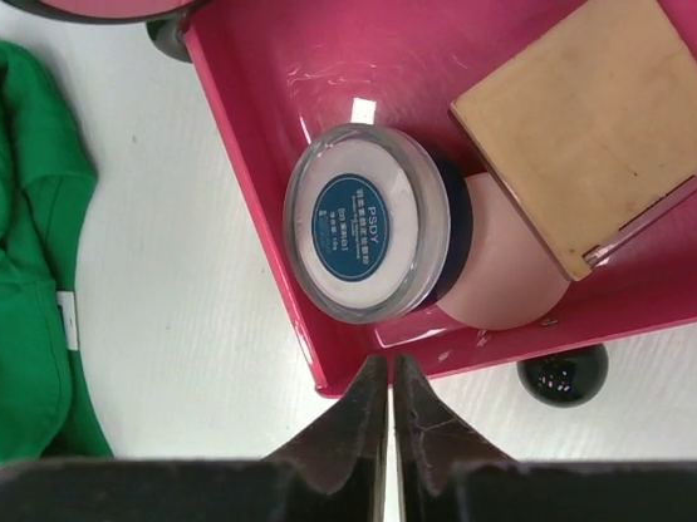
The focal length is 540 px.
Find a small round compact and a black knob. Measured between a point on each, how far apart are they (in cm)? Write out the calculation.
Small round compact: pixel (379, 225), depth ~ 16.3 cm
Black knob: pixel (561, 377), depth ~ 17.9 cm
Difference across the image ~ 7.6 cm
Depth difference = 17.9 - 16.3 = 1.6 cm
Straight-line distance = sqrt(difference across the image**2 + depth difference**2) = sqrt(7.6**2 + 1.6**2) = 7.8 cm
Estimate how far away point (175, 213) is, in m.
0.242
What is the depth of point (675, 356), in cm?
19.9
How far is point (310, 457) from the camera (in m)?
0.077
